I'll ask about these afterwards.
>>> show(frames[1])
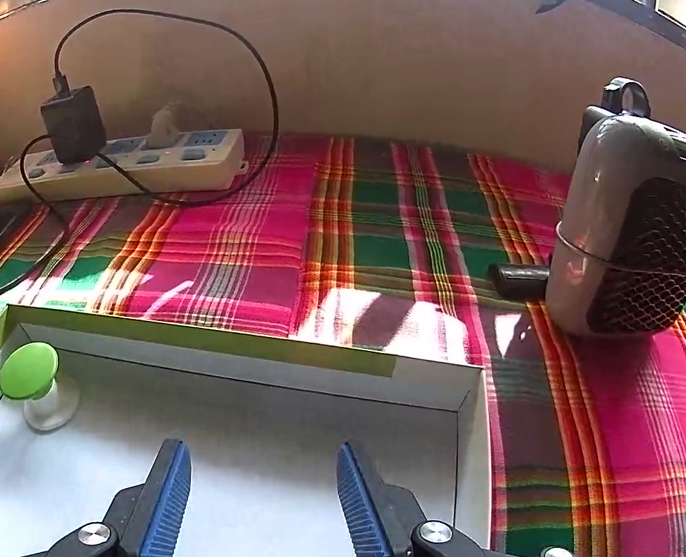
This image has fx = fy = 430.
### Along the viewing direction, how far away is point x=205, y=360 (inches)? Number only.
7.3

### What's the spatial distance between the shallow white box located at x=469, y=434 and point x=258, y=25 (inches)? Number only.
14.9

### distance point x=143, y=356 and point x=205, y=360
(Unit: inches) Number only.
1.4

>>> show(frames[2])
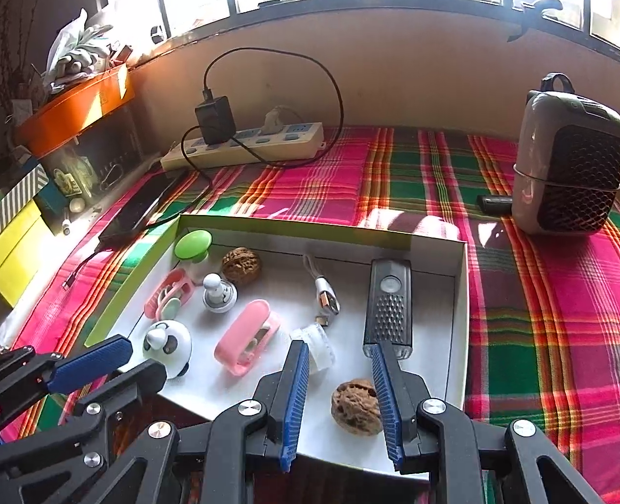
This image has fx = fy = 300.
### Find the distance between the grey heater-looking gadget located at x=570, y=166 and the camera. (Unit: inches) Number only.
6.3

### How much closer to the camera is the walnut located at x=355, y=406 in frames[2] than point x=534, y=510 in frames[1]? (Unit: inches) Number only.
1.2

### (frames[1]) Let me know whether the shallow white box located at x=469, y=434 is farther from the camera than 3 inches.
yes

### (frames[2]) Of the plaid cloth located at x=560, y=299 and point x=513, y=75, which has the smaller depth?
plaid cloth located at x=560, y=299

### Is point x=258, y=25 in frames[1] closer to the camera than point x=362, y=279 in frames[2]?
no

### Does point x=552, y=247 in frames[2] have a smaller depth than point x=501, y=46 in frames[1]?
yes

